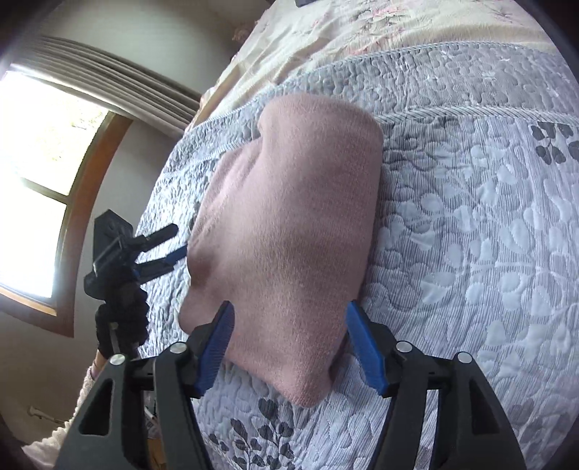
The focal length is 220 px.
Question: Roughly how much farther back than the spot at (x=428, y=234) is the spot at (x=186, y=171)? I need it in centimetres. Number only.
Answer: 37.3

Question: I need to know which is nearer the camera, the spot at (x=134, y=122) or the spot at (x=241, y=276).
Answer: spot at (x=241, y=276)

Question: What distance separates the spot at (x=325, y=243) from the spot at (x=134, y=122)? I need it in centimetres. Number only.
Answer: 149.9

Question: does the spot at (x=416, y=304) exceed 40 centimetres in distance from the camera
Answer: No

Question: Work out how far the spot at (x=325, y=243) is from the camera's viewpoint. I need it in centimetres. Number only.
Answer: 15.5

